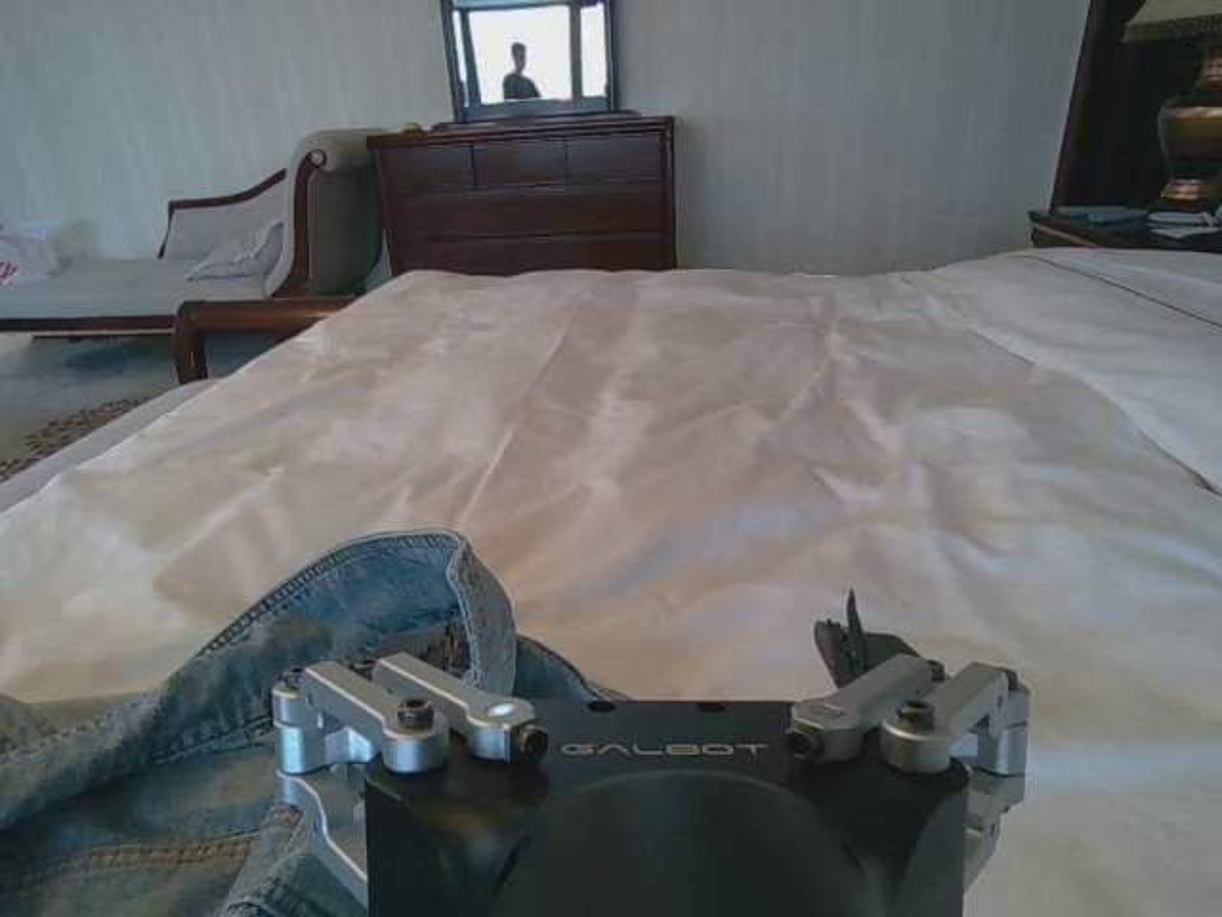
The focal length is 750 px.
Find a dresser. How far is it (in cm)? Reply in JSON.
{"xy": [575, 191], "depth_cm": 283.4}
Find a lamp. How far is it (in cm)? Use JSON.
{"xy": [1190, 119], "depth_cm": 182.7}
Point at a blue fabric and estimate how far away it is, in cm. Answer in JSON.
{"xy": [142, 810], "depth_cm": 37.6}
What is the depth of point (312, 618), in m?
0.423
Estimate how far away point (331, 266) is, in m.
2.983
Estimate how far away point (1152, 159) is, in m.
2.819
